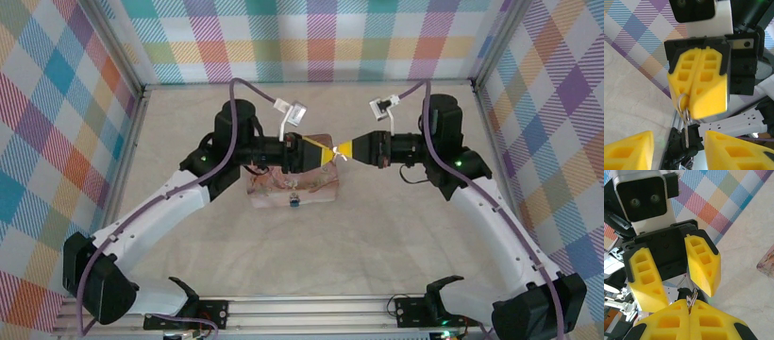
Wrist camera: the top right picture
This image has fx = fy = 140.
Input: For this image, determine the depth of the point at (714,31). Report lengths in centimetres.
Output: It's 15.0 cm away.
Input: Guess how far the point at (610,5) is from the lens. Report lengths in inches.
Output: It's 23.0 in away.
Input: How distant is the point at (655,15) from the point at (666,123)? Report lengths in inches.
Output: About 18.6 in apart.
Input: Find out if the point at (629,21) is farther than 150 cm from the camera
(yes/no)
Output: No
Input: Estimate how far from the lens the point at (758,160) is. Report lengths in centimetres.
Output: About 5.9 cm from the camera.
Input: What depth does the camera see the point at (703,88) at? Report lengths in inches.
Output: 4.0 in.
